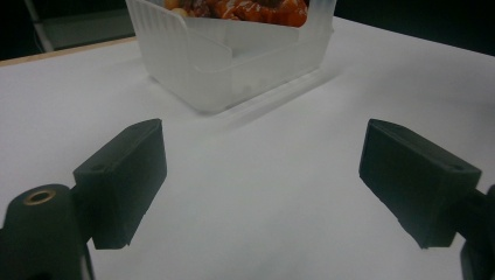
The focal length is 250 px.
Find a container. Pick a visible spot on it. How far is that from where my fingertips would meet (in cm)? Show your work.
Where the fingertips would meet: pixel (258, 129), depth ~ 10.8 cm
Container: pixel (232, 70), depth ~ 23.9 cm
Forward = object depth - fingertip depth = 23.9 - 10.8 = 13.1 cm
Right of the fingertips ~ -1.9 cm
Down from the fingertips ~ -6.1 cm
Straight-line distance = sqrt(forward**2 + right**2 + down**2) = sqrt(13.1**2 + (-1.9)**2 + (-6.1)**2) = 14.6 cm
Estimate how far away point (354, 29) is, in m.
0.558
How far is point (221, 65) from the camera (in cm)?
25.5
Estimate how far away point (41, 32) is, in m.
1.371
